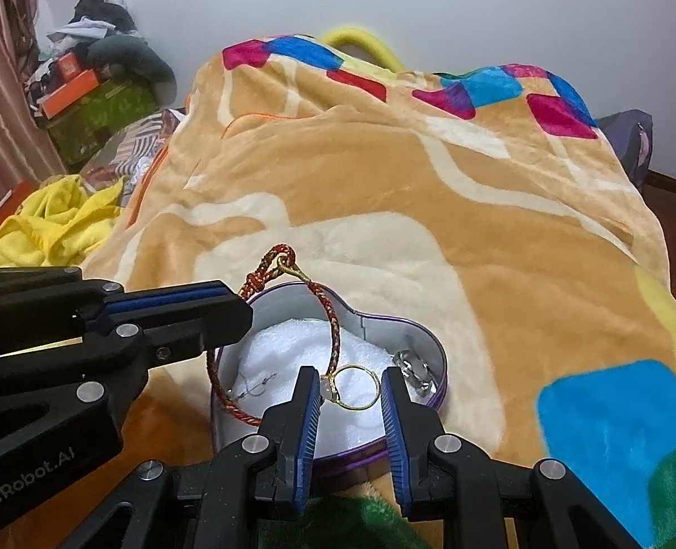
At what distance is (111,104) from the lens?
1.207m

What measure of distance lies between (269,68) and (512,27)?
102.8 centimetres

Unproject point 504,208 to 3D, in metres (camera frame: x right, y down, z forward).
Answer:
(0.116, -0.047, 0.220)

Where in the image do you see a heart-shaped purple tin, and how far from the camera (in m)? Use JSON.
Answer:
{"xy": [429, 343], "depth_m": 0.140}

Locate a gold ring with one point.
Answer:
(353,385)

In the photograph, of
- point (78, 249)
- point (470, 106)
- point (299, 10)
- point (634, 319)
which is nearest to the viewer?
point (634, 319)

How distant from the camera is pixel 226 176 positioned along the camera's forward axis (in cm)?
28.3

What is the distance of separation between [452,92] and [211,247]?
1.815 feet

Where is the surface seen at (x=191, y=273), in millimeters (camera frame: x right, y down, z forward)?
(-99, -1, 221)

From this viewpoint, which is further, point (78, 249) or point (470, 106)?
point (470, 106)

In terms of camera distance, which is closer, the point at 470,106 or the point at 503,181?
the point at 503,181

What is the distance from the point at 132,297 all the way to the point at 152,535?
0.079m

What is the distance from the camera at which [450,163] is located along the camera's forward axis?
0.824 feet

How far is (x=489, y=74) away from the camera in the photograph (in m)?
0.531

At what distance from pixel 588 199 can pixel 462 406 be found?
360mm

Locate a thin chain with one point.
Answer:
(258, 385)

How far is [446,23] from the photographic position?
0.985 meters

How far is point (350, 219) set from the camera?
0.230 metres

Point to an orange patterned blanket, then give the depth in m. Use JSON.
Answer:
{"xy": [412, 192], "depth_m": 0.233}

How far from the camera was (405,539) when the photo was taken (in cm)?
9.8

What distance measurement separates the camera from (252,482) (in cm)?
6.4
